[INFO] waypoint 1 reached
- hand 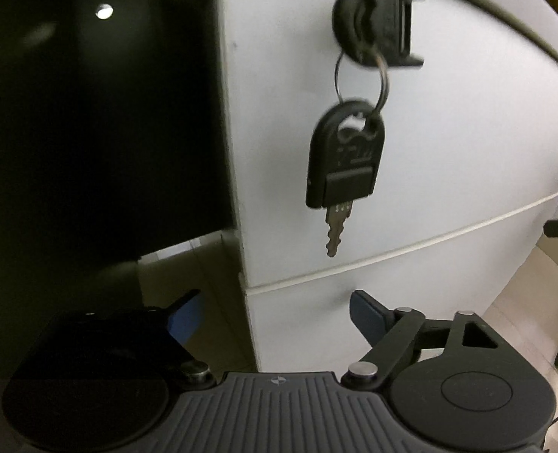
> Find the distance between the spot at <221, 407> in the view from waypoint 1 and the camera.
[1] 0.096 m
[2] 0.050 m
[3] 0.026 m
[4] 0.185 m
2
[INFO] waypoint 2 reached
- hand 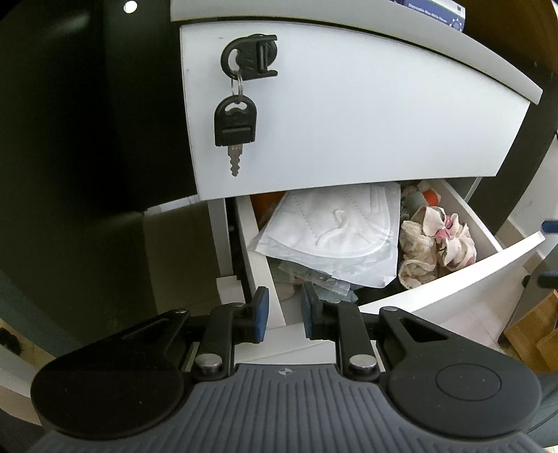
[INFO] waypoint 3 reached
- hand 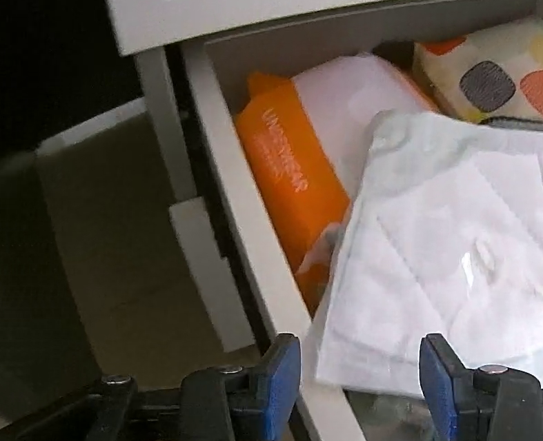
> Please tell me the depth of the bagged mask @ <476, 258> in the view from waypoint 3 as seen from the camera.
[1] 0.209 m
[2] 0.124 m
1
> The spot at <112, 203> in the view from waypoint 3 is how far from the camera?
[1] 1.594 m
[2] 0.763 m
2
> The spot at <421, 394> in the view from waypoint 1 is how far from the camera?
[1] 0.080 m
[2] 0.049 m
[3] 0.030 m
2
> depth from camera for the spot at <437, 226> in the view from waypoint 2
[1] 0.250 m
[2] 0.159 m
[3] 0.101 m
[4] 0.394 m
1
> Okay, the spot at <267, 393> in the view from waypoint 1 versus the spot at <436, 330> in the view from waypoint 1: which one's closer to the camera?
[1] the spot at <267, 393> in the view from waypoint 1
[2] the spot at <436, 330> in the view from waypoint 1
1
